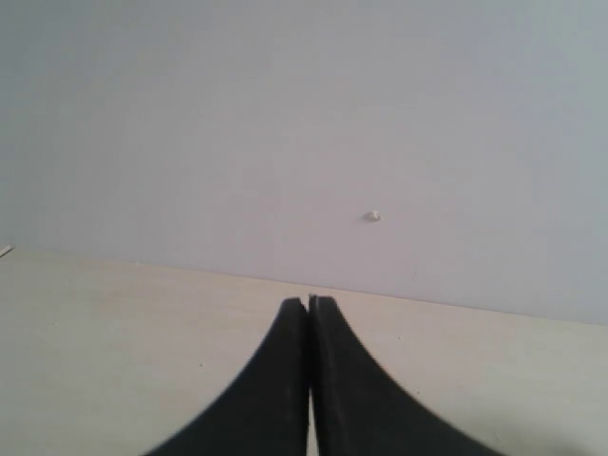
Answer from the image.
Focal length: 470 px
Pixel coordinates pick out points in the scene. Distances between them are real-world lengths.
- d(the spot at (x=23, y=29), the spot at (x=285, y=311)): 624 millimetres
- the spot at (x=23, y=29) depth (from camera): 576 millimetres
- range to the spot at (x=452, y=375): 557 millimetres
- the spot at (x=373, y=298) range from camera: 721 millimetres
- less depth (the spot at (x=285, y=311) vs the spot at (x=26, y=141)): the spot at (x=285, y=311)
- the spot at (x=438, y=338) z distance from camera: 636 millimetres
